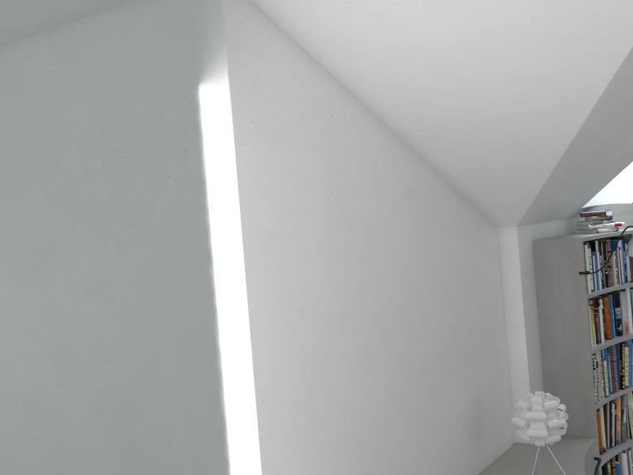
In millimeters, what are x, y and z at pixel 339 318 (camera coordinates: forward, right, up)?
(3308, 105, -370)

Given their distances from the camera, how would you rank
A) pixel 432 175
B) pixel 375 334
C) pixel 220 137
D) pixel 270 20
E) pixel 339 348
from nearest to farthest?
pixel 220 137 → pixel 270 20 → pixel 339 348 → pixel 375 334 → pixel 432 175

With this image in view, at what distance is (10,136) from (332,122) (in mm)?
1622

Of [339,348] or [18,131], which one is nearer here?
[339,348]

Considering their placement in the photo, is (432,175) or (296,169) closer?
(296,169)

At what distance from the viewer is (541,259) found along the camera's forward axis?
5.03 meters

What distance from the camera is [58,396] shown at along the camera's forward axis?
140 inches

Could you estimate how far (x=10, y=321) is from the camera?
3746mm

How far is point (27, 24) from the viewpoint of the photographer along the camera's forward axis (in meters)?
3.38

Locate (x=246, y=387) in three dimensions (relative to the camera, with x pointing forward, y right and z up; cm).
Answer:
(284, -27, -58)

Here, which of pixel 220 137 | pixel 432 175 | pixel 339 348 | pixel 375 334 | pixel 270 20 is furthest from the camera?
pixel 432 175

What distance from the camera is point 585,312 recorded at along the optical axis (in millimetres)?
4875

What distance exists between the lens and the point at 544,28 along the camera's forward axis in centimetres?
277

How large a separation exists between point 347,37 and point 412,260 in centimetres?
135

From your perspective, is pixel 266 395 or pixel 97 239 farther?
pixel 97 239

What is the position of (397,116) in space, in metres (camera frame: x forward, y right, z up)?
(3.65, 0.41, 0.61)

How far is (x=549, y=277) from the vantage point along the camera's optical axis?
5.01 m

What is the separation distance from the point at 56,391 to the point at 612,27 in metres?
2.95

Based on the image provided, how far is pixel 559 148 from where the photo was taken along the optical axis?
3687mm

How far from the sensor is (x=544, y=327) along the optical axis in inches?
199

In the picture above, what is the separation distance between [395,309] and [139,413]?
134cm

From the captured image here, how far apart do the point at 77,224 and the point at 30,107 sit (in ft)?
2.12

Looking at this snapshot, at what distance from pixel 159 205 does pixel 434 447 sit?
2.06 m
